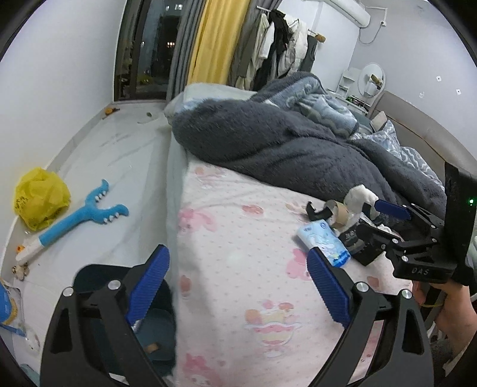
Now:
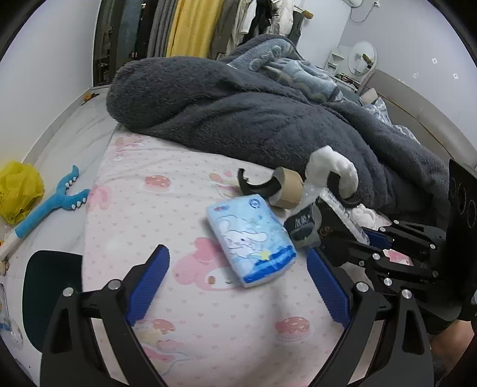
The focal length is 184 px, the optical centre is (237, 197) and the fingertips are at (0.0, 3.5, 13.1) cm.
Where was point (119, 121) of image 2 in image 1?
[193, 151]
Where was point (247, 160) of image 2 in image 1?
[305, 193]
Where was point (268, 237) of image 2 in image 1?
[334, 246]
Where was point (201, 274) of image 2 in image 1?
[301, 271]
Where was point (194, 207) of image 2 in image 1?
[285, 228]
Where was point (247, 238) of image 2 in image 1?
[324, 247]
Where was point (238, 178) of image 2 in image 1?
[306, 208]
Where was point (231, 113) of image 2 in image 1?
[295, 157]
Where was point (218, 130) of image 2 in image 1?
[287, 170]
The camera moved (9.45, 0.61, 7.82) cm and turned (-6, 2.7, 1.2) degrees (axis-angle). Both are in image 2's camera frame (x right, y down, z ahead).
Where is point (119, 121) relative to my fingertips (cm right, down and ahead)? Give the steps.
In image 1: (193, 151)
Lens distortion: too large to triangulate
Depth by eye ≈ 23.0 cm
Right of the camera ≈ -18.9 cm
Down from the camera ≈ -12.3 cm
From the fingertips = (right, down, depth) - fingertips = (-18.9, -12.3, 23.0) - (0.0, 3.5, 13.1) = (-18.9, -15.8, 9.9) cm
Between the fingers? no
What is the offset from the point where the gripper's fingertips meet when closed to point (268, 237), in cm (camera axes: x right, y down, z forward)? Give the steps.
In image 1: (334, 246)
Lens distortion: too large to triangulate
Depth by eye ≈ 14.5 cm
Right of the camera = (x - centre x) · depth / focal length = (268 - 237) · 14.5 / 184 = 2.4 cm
Down from the camera = (y - centre y) · depth / focal length = (237 - 197) · 14.5 / 184 = 3.2 cm
From the fingertips = (right, down, depth) - fingertips = (2.4, 3.2, 14.5) - (0.0, 3.5, 13.1) = (2.4, -0.3, 1.4) cm
Between the fingers? maybe
